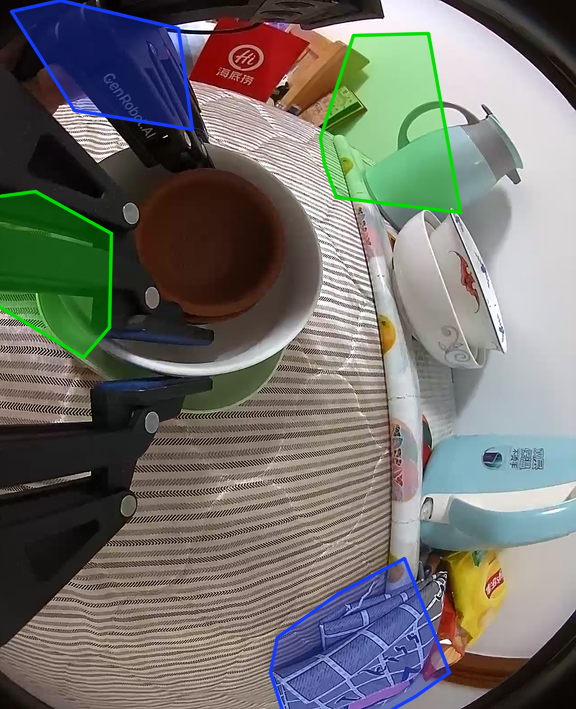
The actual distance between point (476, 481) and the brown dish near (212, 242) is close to 29.9 centimetres.
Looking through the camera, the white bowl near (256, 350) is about 10.7 centimetres away.
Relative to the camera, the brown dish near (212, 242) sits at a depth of 12.5 centimetres.
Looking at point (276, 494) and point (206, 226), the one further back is point (276, 494).
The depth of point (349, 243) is 27.0 centimetres.
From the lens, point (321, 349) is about 21.6 centimetres away.
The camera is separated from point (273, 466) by 17.6 centimetres.
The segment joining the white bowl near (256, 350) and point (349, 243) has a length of 22.3 centimetres.
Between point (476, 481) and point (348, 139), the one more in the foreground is point (476, 481).
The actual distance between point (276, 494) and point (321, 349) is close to 11.6 centimetres.
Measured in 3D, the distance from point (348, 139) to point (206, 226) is 69.2 centimetres.
